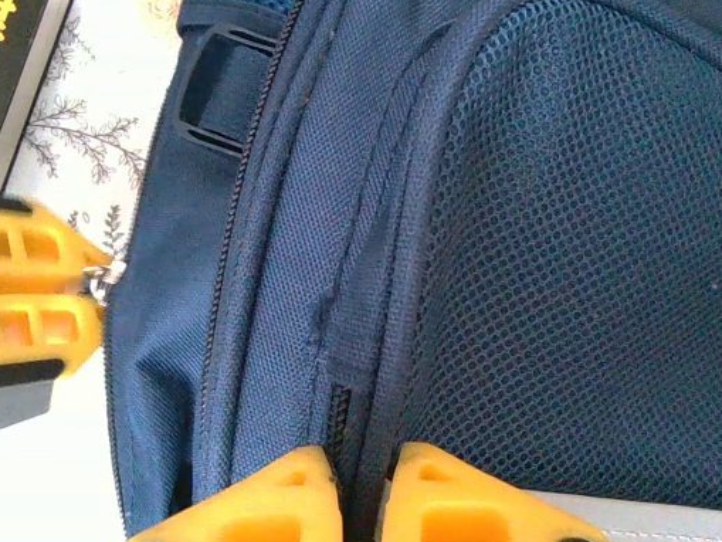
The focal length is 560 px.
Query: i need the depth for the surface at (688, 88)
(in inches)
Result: 4.5
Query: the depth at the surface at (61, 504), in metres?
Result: 0.251
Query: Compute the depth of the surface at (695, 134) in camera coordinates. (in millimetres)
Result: 115
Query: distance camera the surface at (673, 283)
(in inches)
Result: 4.4
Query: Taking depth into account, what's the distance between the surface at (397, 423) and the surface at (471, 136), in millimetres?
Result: 49
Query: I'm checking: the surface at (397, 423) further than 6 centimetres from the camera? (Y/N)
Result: Y
